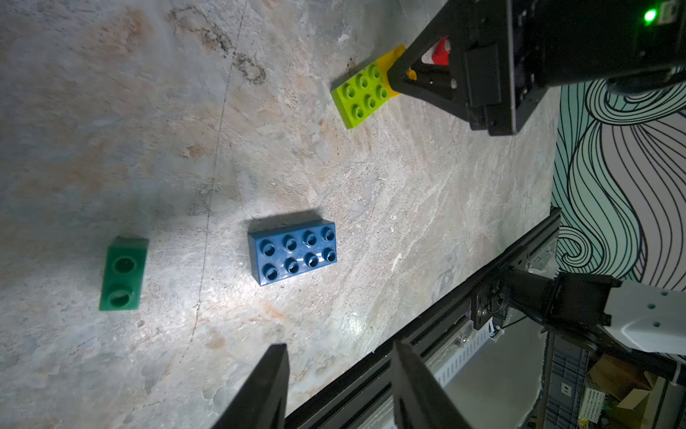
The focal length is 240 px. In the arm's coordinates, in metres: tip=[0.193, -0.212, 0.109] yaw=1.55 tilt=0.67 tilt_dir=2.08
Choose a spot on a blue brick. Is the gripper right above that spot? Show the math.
Blue brick: pixel (289, 251)
Going straight down, the gripper lands at: (270, 282)
Gap right in the picture ≈ 0.014 m
Gap up in the picture ≈ 0.018 m
Picture right, in the arm's axes = (cos(yaw), sin(yaw)) = (cos(1.55), sin(1.55)) = (0.021, 1.000)
Picture up, in the arm's axes = (-sin(yaw), cos(yaw)) = (-1.000, 0.021)
Move = gap right × picture right + gap up × picture up = 0.014 × (0.021, 1.000) + 0.018 × (-1.000, 0.021) = (-0.018, 0.014) m
Target = tip + move = (0.193, -0.212) + (-0.018, 0.014) = (0.175, -0.198) m
Length of the move = √((-0.018)² + 0.014²) = 0.023 m
Lined up (within 0.02 m)? 0.023 ≥ 0.02, so no
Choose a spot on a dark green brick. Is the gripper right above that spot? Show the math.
Dark green brick: pixel (127, 252)
Going straight down, the gripper lands at: (270, 282)
Gap right in the picture ≈ -0.071 m
Gap up in the picture ≈ 0.031 m
Picture right, in the arm's axes = (cos(yaw), sin(yaw)) = (cos(1.55), sin(1.55)) = (0.021, 1.000)
Picture up, in the arm's axes = (-sin(yaw), cos(yaw)) = (-1.000, 0.021)
Move = gap right × picture right + gap up × picture up = -0.071 × (0.021, 1.000) + 0.031 × (-1.000, 0.021) = (-0.032, -0.070) m
Target = tip + move = (0.193, -0.212) + (-0.032, -0.070) = (0.161, -0.282) m
Length of the move = √((-0.032)² + (-0.070)²) = 0.077 m
Lined up (within 0.02 m)? 0.077 ≥ 0.02, so no
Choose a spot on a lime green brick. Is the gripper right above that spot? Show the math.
Lime green brick: pixel (360, 95)
Going straight down, the gripper lands at: (270, 282)
Gap right in the picture ≈ 0.082 m
Gap up in the picture ≈ 0.127 m
Picture right, in the arm's axes = (cos(yaw), sin(yaw)) = (cos(1.55), sin(1.55)) = (0.021, 1.000)
Picture up, in the arm's axes = (-sin(yaw), cos(yaw)) = (-1.000, 0.021)
Move = gap right × picture right + gap up × picture up = 0.082 × (0.021, 1.000) + 0.127 × (-1.000, 0.021) = (-0.125, 0.085) m
Target = tip + move = (0.193, -0.212) + (-0.125, 0.085) = (0.068, -0.127) m
Length of the move = √((-0.125)² + 0.085²) = 0.151 m
Lined up (within 0.02 m)? 0.151 ≥ 0.02, so no
